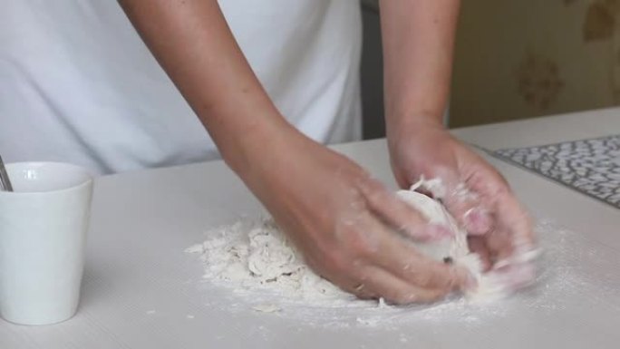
Q1. Say the depth of the dough. In cm, please.
A1. I'd say 114.2cm.

